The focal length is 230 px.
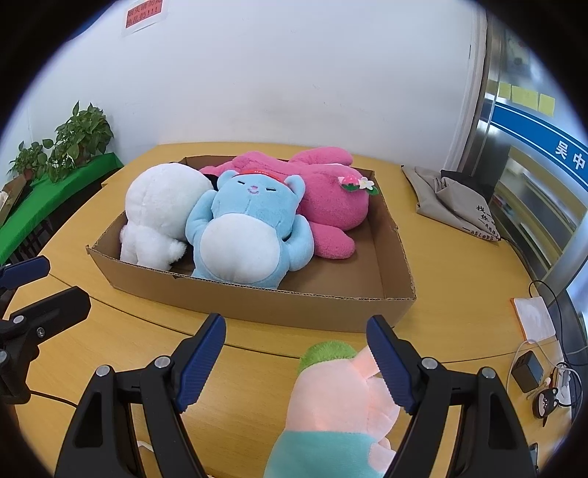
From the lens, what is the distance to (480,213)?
0.516m

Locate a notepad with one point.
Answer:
[532, 320]

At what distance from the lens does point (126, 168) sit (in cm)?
65.0

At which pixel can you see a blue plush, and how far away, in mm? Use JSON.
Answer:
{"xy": [250, 228], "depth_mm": 259}

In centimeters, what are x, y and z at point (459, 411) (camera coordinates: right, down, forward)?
(22.1, 21.1, 18.7)

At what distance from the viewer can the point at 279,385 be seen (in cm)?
22.6

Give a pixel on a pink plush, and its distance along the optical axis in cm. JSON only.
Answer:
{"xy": [330, 194], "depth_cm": 35.4}

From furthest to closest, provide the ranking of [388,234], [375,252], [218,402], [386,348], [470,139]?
[470,139]
[375,252]
[388,234]
[218,402]
[386,348]

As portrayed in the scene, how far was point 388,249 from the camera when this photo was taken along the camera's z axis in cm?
33.8

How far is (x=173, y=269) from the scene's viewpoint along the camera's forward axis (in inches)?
12.65

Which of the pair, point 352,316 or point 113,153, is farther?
point 113,153

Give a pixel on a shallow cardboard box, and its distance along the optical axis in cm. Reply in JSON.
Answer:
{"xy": [257, 301], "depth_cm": 23.7}

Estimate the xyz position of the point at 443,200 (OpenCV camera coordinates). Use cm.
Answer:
(41.0, -15.2, 51.9)

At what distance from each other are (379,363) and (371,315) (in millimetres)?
161

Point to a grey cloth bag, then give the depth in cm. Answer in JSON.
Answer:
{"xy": [452, 198], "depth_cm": 50.2}

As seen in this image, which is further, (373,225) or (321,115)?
(321,115)

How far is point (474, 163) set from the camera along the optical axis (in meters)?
0.684

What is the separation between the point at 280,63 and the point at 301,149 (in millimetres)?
356

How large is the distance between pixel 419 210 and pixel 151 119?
1140mm

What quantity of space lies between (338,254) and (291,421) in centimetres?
25.7

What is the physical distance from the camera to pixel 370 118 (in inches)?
27.89

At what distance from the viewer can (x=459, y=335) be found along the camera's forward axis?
276 millimetres

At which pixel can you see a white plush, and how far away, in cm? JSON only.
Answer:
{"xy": [158, 213], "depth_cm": 26.8}
